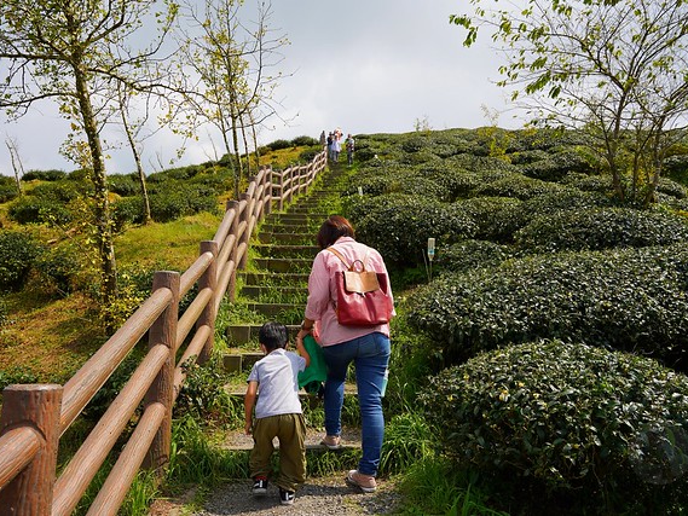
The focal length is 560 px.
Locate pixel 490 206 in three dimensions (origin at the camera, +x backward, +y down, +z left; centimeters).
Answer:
(-1034, -96, -269)

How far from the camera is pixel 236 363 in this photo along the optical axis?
570cm

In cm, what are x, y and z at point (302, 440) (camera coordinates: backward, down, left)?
(-379, 124, 28)

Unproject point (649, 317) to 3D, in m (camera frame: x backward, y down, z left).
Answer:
(-5.28, 0.55, -2.86)

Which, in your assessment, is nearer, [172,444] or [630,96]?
[172,444]

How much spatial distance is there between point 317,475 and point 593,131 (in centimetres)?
822

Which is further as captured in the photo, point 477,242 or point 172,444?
point 477,242

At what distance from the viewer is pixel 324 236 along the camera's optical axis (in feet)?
13.1

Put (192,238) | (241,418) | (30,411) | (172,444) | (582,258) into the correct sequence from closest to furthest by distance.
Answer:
(30,411), (172,444), (241,418), (582,258), (192,238)

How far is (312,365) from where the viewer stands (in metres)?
4.01

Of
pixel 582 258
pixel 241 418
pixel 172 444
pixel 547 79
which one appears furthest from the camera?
pixel 547 79

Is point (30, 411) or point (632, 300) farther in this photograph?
point (632, 300)

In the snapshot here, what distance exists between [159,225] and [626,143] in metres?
11.3

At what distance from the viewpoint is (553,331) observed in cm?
508

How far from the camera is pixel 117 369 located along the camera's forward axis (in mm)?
4723

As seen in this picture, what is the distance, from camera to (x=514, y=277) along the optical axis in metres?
5.96

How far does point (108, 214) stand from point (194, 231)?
673 centimetres

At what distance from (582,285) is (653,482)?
2.60 meters

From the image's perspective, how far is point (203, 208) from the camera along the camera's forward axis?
1736cm

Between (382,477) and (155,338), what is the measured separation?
6.45 ft

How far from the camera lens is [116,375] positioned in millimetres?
4669

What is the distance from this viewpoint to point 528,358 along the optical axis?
3.96 metres

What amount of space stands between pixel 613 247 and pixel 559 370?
15.1 ft
